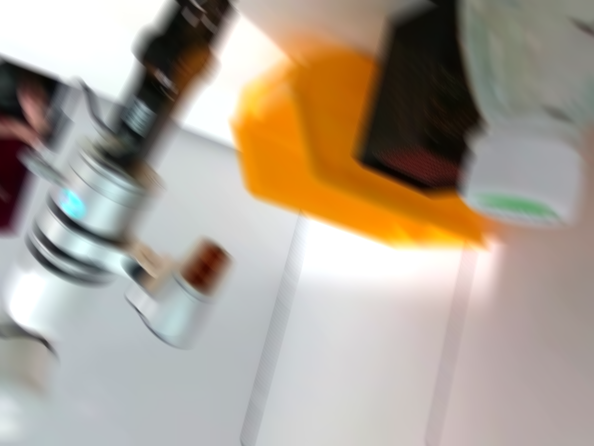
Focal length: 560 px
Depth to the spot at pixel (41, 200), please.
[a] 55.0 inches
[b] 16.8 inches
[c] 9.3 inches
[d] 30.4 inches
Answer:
d
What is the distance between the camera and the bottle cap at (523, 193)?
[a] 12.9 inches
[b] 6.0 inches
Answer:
b
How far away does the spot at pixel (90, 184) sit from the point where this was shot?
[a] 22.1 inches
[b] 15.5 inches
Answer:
b
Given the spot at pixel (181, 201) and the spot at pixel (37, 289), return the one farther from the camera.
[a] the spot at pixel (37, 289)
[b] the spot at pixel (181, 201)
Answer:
b
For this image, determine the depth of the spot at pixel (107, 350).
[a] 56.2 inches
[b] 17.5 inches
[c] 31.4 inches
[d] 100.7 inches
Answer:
c
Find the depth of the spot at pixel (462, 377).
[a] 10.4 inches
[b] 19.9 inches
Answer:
b
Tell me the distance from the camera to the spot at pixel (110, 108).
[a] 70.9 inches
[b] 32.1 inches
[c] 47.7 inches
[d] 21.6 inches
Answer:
b
